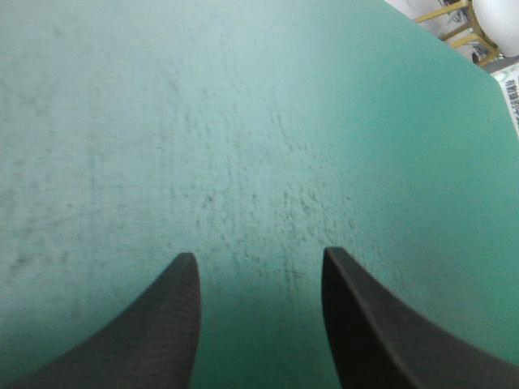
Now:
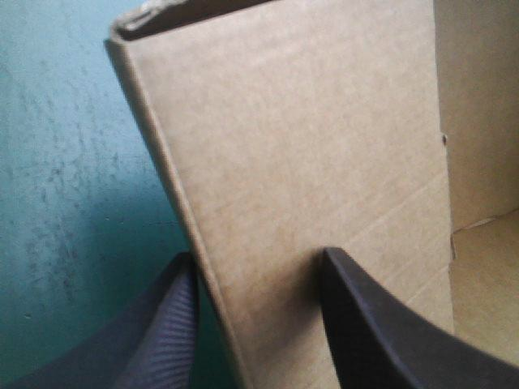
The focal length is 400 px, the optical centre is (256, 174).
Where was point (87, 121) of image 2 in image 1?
[234, 155]
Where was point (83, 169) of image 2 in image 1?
[230, 201]
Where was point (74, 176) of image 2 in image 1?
[222, 206]
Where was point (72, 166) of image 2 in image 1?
[221, 196]
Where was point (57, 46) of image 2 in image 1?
[214, 78]
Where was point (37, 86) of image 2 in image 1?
[198, 110]
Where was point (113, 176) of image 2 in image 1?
[252, 214]
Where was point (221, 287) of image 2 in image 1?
out of view
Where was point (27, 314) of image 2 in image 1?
hidden
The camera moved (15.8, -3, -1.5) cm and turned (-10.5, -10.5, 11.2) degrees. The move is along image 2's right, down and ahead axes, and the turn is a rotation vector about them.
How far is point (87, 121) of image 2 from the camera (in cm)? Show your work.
Match in image 1: (234, 155)
Lens distortion: small
Without the rotation = (234, 155) rotated by (10.5, 10.5, -11.2) degrees = (297, 78)
Parallax in x = 297 - 87 = 210 px
Pixels from centre = 297 - 256 = 41 px
Depth = (focal length × move right - pixels from centre × move ahead) / parallax = (400 × 15.8 - 41 × (-1.5)) / 210 = (6320 - (-61.5)) / 210 = 6381.5 / 210 = 30.4 cm
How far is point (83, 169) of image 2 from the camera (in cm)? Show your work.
Match in image 1: (230, 201)
Lens distortion: small
Without the rotation = (230, 201) rotated by (10.5, 10.5, -11.2) degrees = (302, 125)
Parallax in x = 302 - 83 = 219 px
Pixels from centre = 302 - 256 = 46 px
Depth = (focal length × move right - pixels from centre × move ahead) / parallax = (400 × 15.8 - 46 × (-1.5)) / 219 = (6320 - (-69)) / 219 = 6389 / 219 = 29.2 cm
